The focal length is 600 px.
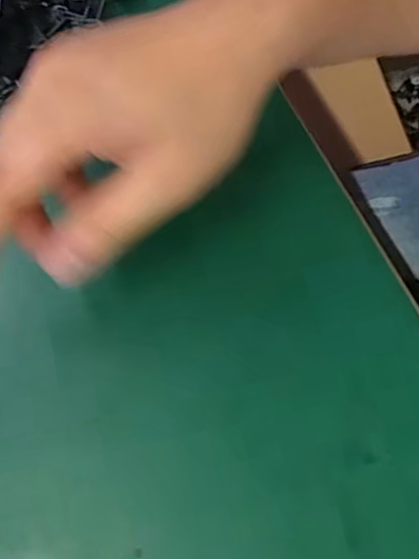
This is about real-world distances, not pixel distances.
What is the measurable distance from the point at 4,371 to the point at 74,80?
0.150 meters

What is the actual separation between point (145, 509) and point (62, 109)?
180 millimetres

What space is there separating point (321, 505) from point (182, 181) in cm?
15.7

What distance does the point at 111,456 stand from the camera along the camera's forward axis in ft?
0.973

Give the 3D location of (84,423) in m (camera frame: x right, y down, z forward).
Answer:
(-0.058, 0.063, 0.300)

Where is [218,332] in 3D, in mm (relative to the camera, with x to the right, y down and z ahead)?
(5, 24, 321)

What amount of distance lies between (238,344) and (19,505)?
0.122 meters

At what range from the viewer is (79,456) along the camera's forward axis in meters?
0.296

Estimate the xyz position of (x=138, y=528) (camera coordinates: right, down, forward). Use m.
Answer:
(-0.031, 0.104, 0.288)

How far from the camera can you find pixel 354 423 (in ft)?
0.988

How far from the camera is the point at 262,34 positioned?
240 millimetres

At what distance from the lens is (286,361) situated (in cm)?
31.5

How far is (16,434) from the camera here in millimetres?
297

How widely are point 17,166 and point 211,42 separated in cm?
9.3

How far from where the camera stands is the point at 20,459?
0.295m

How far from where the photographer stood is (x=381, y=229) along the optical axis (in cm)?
42.8

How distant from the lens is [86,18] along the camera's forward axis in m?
0.367
